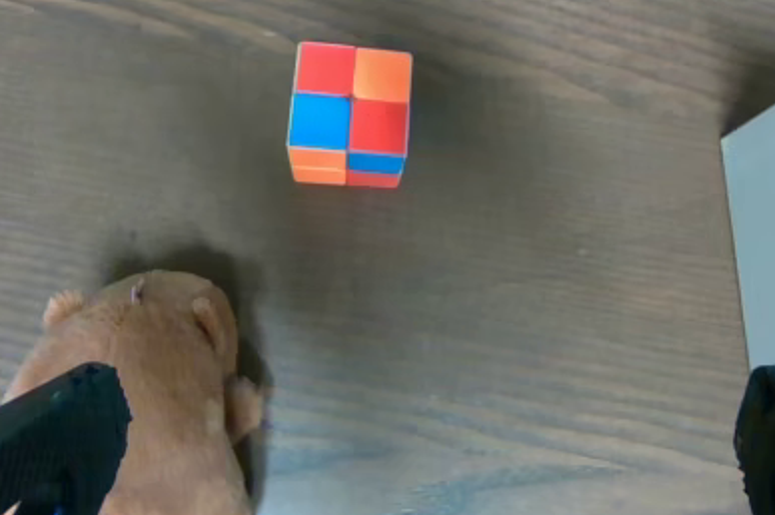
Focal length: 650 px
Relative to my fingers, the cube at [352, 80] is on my left.
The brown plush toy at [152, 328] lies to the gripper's left.
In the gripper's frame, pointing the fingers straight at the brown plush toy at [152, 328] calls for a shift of 9.0 cm to the left and 7.1 cm down.
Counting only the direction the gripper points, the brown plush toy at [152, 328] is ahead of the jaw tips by 10.1 cm.
